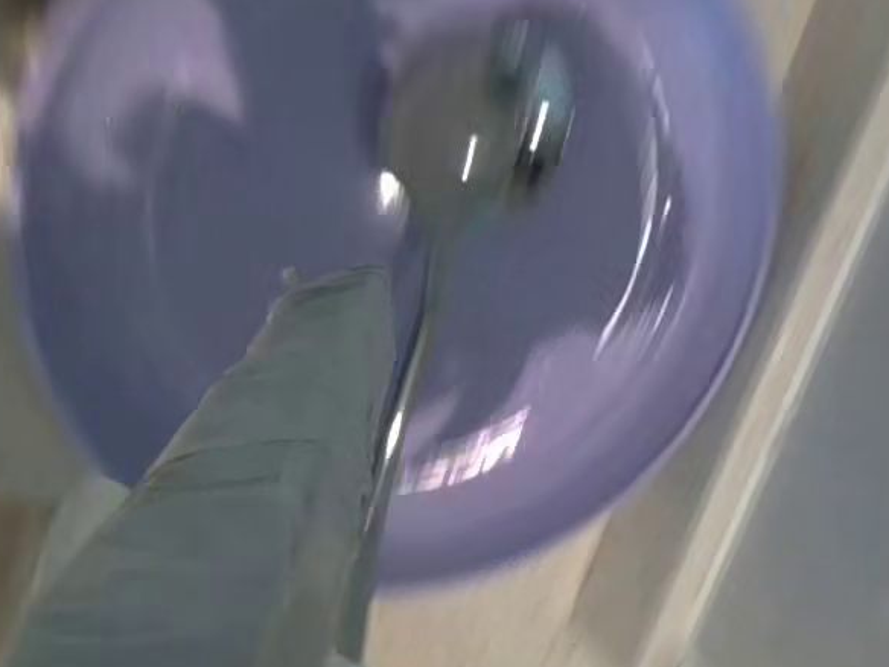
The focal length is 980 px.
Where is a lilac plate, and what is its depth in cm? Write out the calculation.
Pixel: (221, 130)
Opposite edges: (15, 207), (778, 207)
Span in pixels = 778 - 15 = 763 px
Physical span: about 20.0 cm
Distance from the camera = focal length * physical span / span in pixels = 980 * 20.0 / 763 = 25.7 cm
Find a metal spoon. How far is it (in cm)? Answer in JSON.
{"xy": [475, 130], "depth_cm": 26.5}
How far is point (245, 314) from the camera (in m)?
0.26
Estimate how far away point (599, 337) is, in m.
0.30
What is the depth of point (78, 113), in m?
0.21
